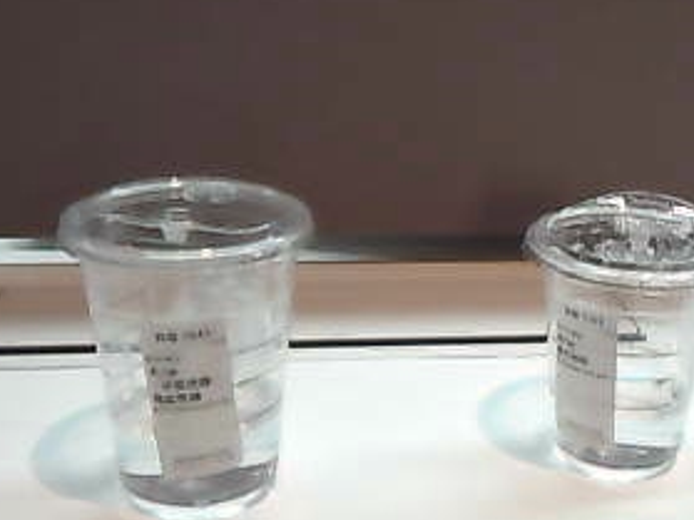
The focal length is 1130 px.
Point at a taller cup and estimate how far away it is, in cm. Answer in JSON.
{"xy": [187, 260], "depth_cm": 41.7}
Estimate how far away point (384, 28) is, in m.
0.700
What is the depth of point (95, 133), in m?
0.702
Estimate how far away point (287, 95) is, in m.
0.709
